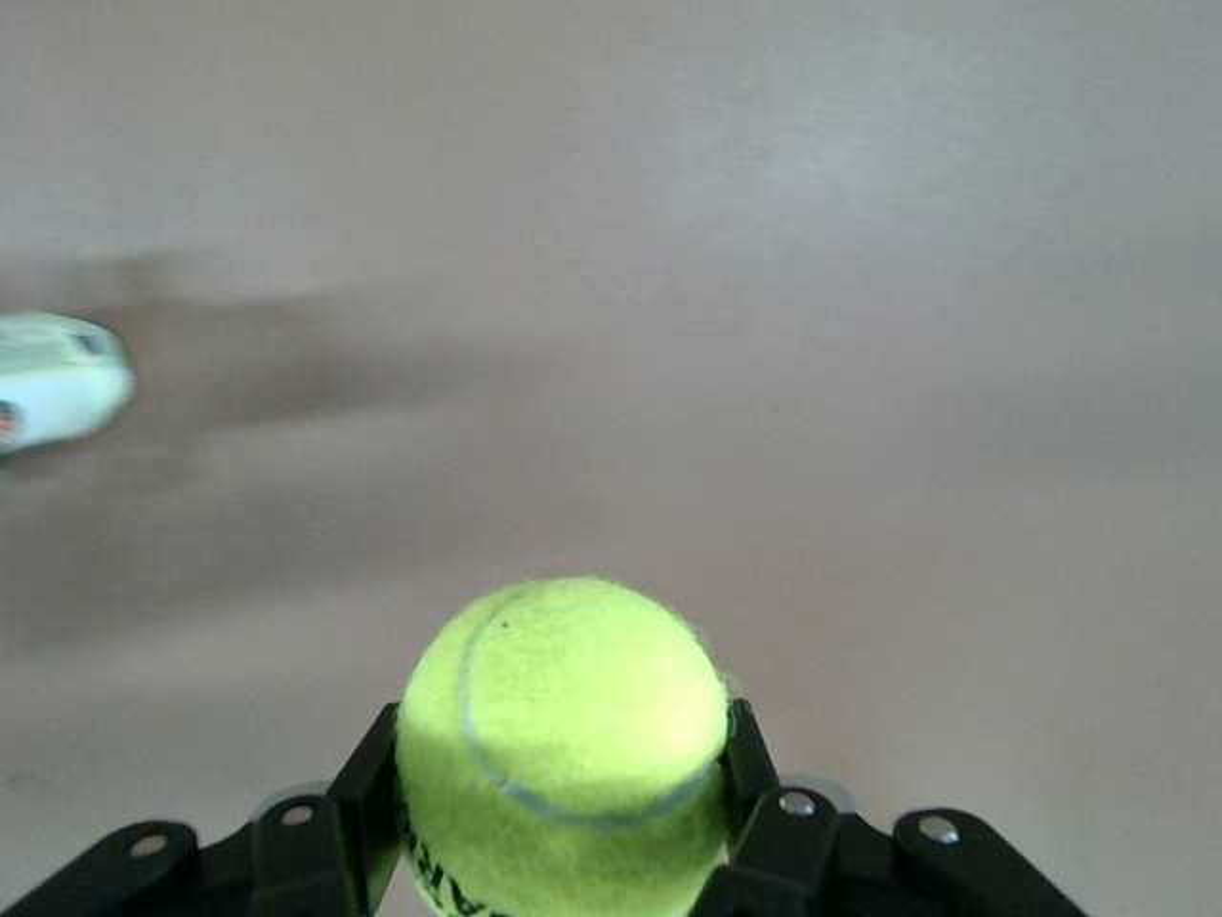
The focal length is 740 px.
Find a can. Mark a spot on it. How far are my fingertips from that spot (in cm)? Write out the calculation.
Where the fingertips would meet: pixel (566, 730), depth ≈ 16.4 cm
Can: pixel (58, 377), depth ≈ 38.3 cm
Forward = object depth - fingertip depth = 38.3 - 16.4 = 21.9 cm
Right of the fingertips ≈ -28.1 cm
Down from the fingertips ≈ -10.4 cm
Distance = √(forward² + right² + down²) = √(21.9² + (-28.1)² + (-10.4)²) = 37.1 cm
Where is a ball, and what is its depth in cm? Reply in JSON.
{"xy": [562, 736], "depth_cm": 12.4}
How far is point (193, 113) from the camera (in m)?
0.429
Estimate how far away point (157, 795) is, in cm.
55.3
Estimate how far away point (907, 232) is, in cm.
45.8
